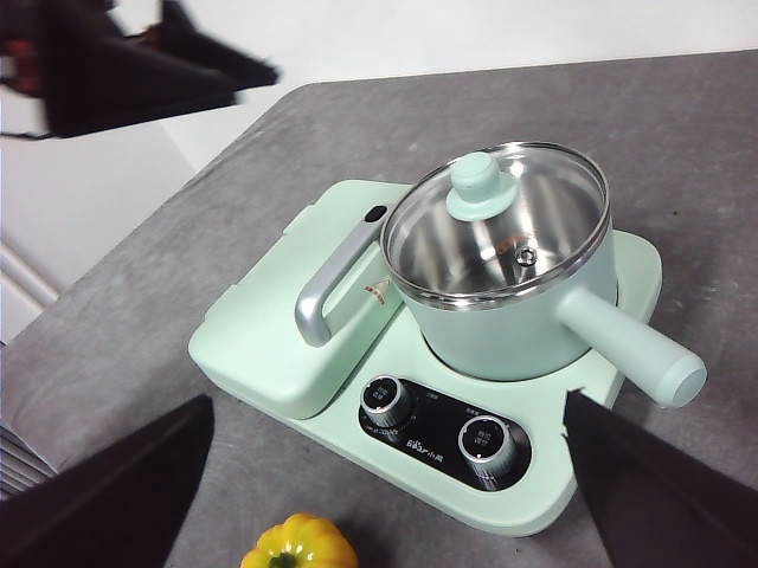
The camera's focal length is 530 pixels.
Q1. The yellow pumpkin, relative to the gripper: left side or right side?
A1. left

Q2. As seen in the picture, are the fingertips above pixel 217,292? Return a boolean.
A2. False

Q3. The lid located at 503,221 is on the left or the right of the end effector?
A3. right

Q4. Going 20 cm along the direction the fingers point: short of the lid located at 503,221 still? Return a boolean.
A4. True

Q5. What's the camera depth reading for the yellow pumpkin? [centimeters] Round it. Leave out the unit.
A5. 35

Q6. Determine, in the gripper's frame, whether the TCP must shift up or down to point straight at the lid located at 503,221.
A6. down

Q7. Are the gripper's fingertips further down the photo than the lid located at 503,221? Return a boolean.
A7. True

